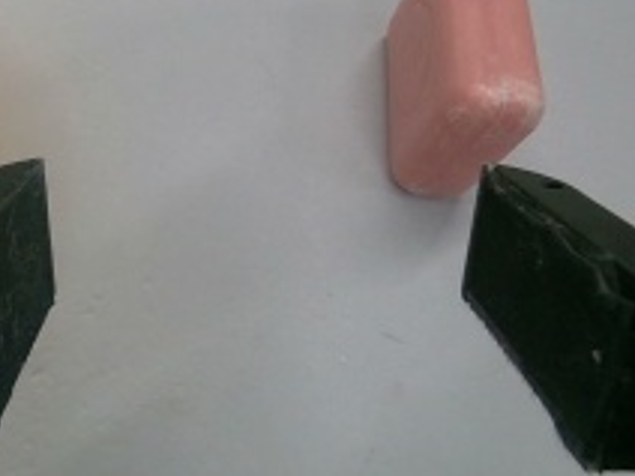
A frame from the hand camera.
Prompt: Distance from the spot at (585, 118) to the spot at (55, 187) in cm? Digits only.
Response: 20.3

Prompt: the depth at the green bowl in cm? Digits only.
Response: No green bowl in view.

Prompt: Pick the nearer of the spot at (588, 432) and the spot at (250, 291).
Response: spot at (588, 432)

